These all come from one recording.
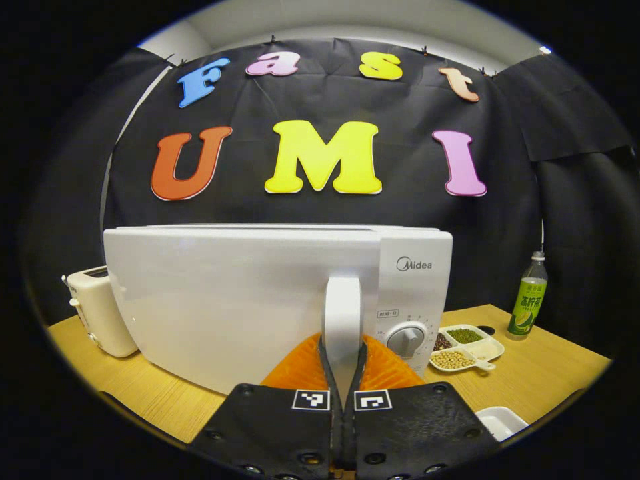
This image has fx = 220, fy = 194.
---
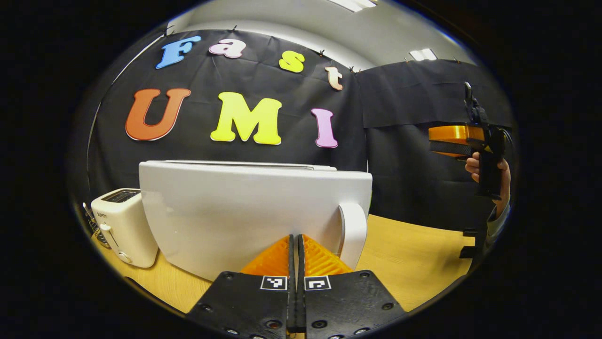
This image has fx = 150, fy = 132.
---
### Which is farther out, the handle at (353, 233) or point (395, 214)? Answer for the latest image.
Measured from the camera, the farther of the handle at (353, 233) and point (395, 214) is point (395, 214).

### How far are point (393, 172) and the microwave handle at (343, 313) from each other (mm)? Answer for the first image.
The vector from point (393, 172) to the microwave handle at (343, 313) has a length of 560 mm.

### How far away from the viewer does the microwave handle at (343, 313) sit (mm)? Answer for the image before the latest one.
The depth at the microwave handle at (343, 313) is 120 mm.

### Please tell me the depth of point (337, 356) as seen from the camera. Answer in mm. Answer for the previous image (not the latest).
In camera coordinates, point (337, 356) has a depth of 112 mm.

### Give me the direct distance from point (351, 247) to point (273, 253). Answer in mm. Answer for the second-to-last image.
The estimated distance from point (273, 253) to point (351, 247) is 53 mm.

